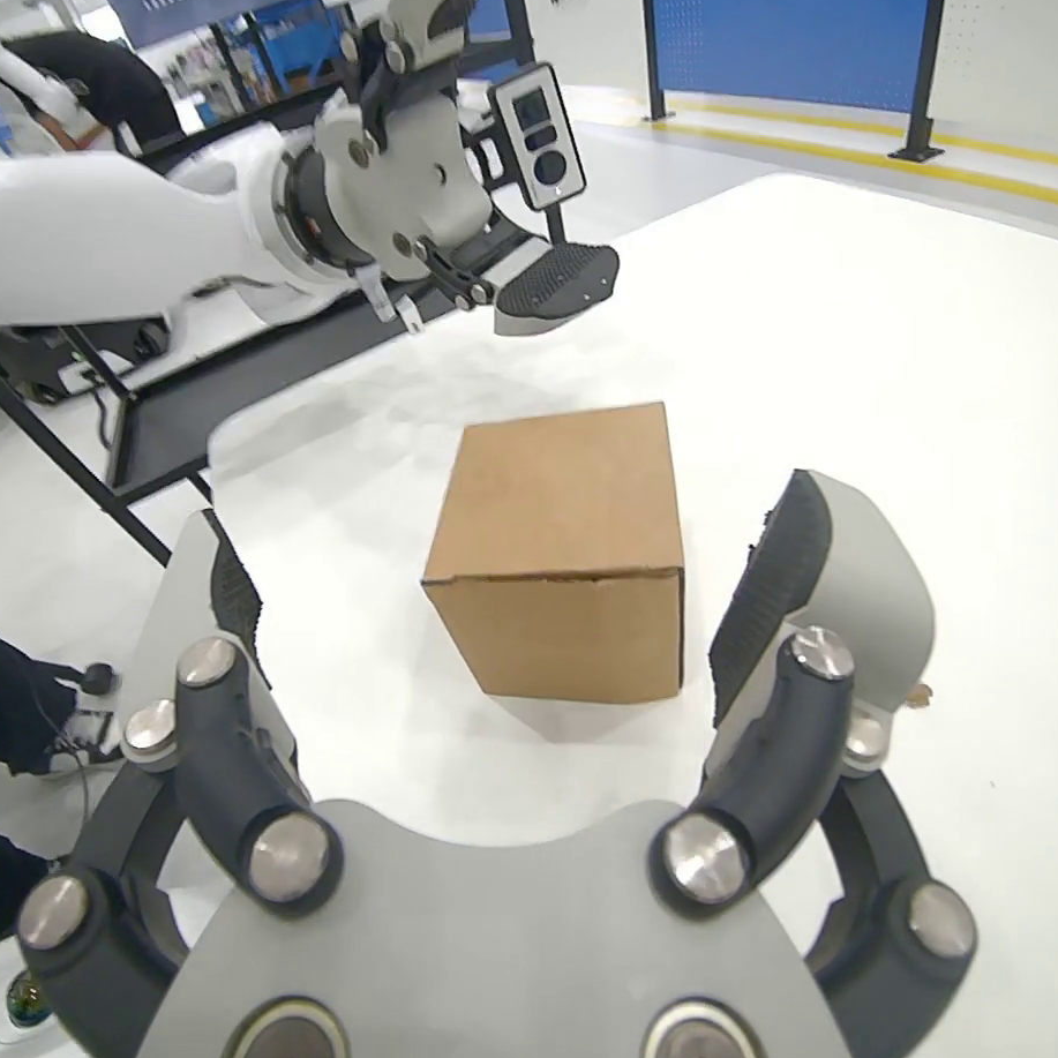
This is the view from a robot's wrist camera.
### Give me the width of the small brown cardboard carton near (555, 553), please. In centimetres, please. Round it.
About 8 centimetres across.

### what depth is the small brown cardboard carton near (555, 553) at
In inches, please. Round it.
About 7 inches.

